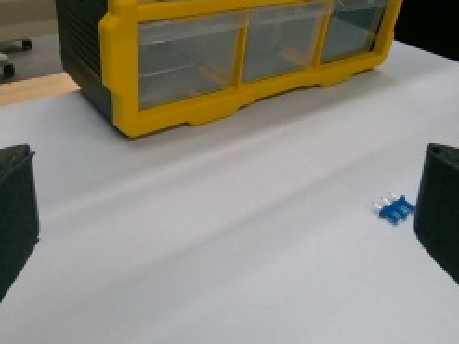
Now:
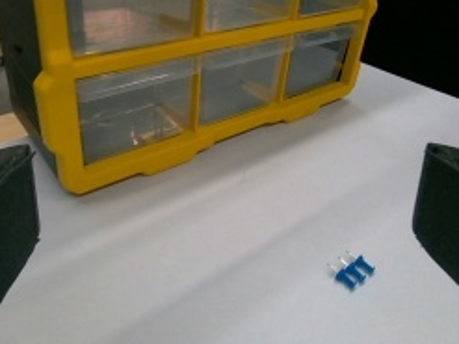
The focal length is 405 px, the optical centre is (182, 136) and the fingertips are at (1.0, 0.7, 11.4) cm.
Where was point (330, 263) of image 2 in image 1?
[373, 201]
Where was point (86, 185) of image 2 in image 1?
[138, 128]
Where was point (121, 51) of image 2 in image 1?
out of view
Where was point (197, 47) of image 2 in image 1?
[246, 2]
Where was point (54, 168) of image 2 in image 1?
[108, 112]
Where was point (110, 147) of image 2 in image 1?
[160, 97]
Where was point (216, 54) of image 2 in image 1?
[262, 11]
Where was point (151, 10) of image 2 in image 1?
out of view
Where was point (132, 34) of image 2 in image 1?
out of view
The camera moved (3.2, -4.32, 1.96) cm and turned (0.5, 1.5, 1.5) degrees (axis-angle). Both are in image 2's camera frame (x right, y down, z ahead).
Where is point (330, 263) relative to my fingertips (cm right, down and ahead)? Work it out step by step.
Same point in image 1: (373, 201)
Lens distortion: small
Without the rotation = (373, 201) rotated by (-0.5, -1.5, -1.5) degrees = (362, 199)
Shift in y = 199 - 263 = -64 px
Pixels from centre = 199 - 136 = 63 px
Depth = (focal length * move down - pixels from centre * move ahead) / shift = (405 * (-4.32) - 63 * 1.96) / (-64) = (-1749.6 - 123.48) / (-64) = -1873.08 / (-64) = 29.3 cm
Right of the camera = (x - centre x) * depth / focal length = (330 - 182) * 29.3 / 405 = 10.7 cm
Down from the camera = (y - centre y) * depth / focal length = (263 - 136) * 29.3 / 405 = 9.2 cm
From the fingertips = (right, down, depth) - fingertips = (10.7, 9.2, 29.3) - (1.0, 0.7, 11.4) = (9.7, 8.5, 17.9) cm
Between the fingers? no
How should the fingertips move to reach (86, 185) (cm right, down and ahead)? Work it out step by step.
Same point in image 1: (138, 128)
Lens distortion: small
Without the rotation = (138, 128) rotated by (-0.5, -1.5, -1.5) degrees = (127, 133)
Shift in y = 133 - 185 = -52 px
Pixels from centre = 133 - 136 = -3 px
Depth = (focal length * move down - pixels from centre * move ahead) / shift = (405 * (-4.32) - (-3) * 1.96) / (-52) = (-1749.6 - (-5.88)) / (-52) = -1743.72 / (-52) = 33.5 cm
Right of the camera = (x - centre x) * depth / focal length = (86 - 182) * 33.5 / 405 = -7.9 cm
Down from the camera = (y - centre y) * depth / focal length = (185 - 136) * 33.5 / 405 = 4.1 cm
From the fingertips = (right, down, depth) - fingertips = (-7.9, 4.1, 33.5) - (1.0, 0.7, 11.4) = (-8.9, 3.4, 22.1) cm
Between the fingers? no
